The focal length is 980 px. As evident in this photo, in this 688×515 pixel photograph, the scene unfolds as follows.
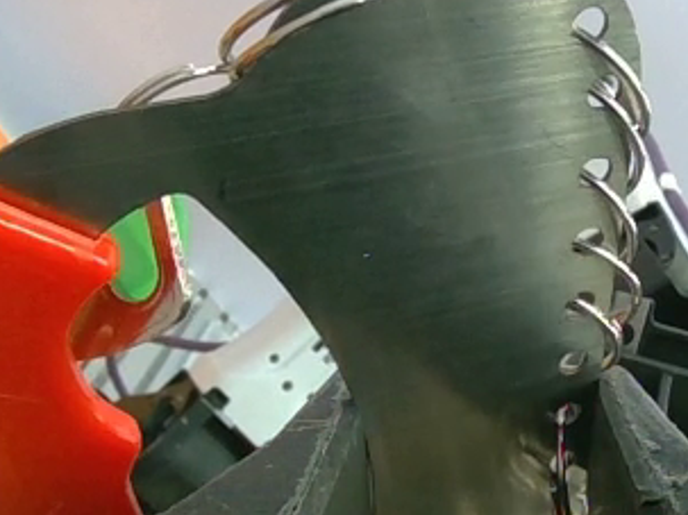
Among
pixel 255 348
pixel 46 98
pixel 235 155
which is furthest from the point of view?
pixel 46 98

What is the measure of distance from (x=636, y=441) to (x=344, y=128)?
0.05m

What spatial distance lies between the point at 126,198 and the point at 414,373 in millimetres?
43

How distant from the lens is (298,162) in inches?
4.52

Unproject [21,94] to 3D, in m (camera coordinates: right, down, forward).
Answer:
(-0.269, -0.139, 0.882)

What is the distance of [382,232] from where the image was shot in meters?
0.12

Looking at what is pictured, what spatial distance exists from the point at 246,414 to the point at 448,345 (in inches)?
18.19

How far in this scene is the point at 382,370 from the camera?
130 millimetres

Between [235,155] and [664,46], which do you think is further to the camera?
[664,46]

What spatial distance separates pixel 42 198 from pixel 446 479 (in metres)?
0.07

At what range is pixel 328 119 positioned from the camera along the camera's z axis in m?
0.11

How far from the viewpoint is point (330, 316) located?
0.12 metres

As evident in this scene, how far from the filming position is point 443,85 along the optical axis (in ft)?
0.37

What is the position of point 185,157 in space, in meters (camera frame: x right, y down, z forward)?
(-0.017, -0.011, 0.113)

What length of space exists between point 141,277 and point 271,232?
1.7 centimetres

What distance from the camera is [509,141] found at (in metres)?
0.12

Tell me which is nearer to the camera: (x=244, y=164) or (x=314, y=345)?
(x=244, y=164)

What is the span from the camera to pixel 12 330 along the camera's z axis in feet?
0.39

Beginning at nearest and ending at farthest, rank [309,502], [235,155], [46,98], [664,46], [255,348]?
[309,502]
[235,155]
[255,348]
[664,46]
[46,98]

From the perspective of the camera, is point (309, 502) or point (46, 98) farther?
point (46, 98)

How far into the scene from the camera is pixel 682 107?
30.90 inches

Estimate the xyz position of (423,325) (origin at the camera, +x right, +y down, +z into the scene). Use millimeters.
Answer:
(11, 9, 127)

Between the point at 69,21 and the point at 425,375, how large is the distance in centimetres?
78.2
